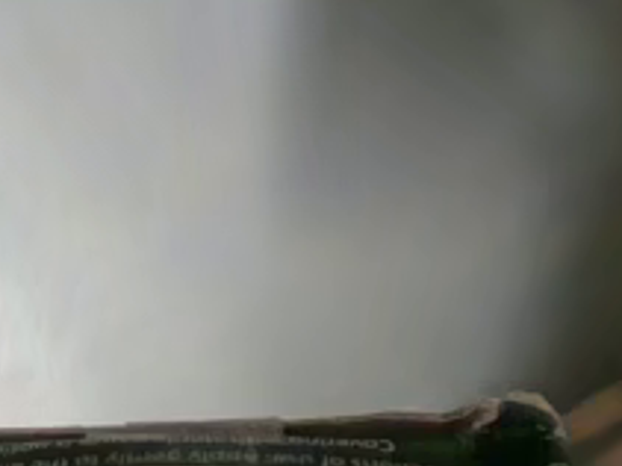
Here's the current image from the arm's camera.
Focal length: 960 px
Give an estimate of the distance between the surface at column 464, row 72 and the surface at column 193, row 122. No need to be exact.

The Euclidean distance from the surface at column 464, row 72 to the surface at column 193, row 122 measures 7 cm.

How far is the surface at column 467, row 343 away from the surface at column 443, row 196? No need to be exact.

The surface at column 467, row 343 and the surface at column 443, row 196 sit about 4 cm from each other.

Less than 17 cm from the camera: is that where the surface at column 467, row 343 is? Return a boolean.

False

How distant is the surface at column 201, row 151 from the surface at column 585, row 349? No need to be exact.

Straight-line distance, the surface at column 585, row 349 to the surface at column 201, row 151: 13 cm.

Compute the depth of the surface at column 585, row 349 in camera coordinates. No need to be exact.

From where the picture was taken, the surface at column 585, row 349 is about 29 cm away.

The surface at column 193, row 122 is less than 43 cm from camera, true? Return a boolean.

True

